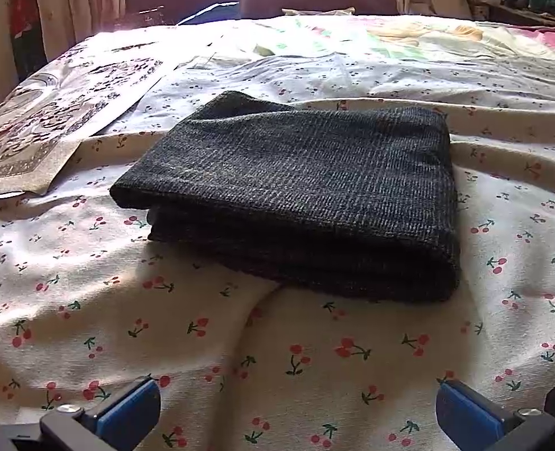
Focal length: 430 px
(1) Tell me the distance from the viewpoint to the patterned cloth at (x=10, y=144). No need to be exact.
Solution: 0.49 m.
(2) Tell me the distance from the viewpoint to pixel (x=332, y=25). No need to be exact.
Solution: 0.93 m.
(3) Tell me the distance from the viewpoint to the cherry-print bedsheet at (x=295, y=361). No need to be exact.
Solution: 0.21 m.
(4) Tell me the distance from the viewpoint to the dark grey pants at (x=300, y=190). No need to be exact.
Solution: 0.26 m.
